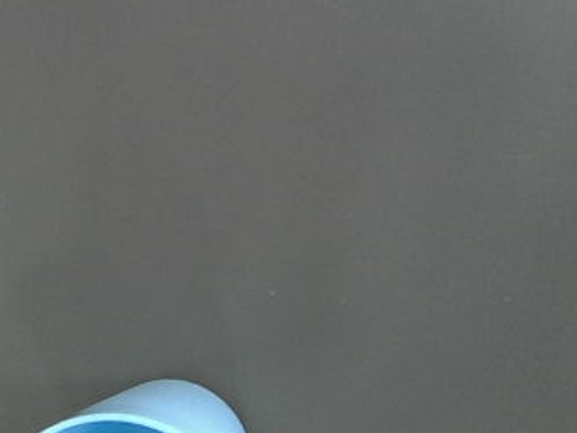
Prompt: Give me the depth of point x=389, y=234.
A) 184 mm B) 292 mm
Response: B

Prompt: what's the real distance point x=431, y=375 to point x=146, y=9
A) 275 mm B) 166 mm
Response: B

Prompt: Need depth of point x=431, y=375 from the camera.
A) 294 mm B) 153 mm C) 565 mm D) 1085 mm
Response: A

